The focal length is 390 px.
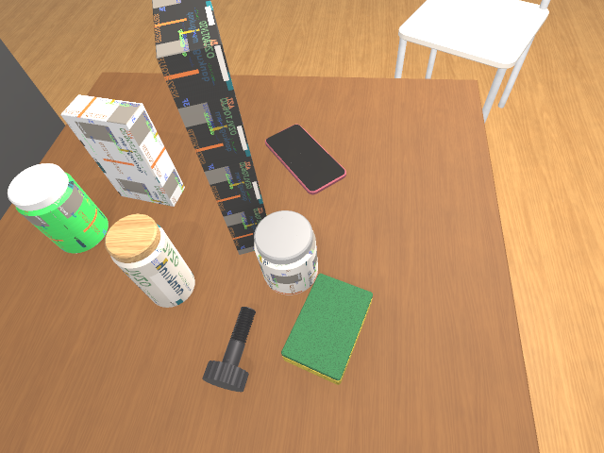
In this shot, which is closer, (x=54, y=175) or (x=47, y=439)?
(x=47, y=439)

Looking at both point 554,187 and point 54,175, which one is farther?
point 554,187

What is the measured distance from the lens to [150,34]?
2.467 metres

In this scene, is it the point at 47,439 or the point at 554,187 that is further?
the point at 554,187

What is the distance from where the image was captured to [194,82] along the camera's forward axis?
0.324 meters

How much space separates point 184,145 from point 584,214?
1522 mm

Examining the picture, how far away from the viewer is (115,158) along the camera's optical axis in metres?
0.541

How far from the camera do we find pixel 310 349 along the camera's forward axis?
1.455ft

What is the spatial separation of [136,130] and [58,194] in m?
0.128

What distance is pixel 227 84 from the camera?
1.092 ft

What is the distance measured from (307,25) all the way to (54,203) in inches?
89.18

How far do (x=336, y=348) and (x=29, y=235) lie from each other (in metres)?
0.503

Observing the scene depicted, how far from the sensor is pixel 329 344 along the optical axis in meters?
0.445

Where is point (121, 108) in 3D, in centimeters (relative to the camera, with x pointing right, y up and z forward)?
(-22.8, 15.0, 49.1)

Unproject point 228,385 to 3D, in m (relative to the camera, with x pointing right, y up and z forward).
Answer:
(-0.079, -0.173, 0.422)

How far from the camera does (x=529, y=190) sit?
5.156 ft

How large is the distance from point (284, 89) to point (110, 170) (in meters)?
0.358

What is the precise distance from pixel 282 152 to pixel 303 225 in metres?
0.229

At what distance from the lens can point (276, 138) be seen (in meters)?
0.668

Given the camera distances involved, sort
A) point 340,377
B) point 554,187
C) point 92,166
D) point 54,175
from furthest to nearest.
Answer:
1. point 554,187
2. point 92,166
3. point 54,175
4. point 340,377

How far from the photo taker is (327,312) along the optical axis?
467mm

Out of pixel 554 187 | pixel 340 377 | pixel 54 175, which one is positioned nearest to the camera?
pixel 340 377

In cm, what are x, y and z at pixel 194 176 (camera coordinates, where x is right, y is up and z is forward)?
(-17.8, 8.4, 64.5)
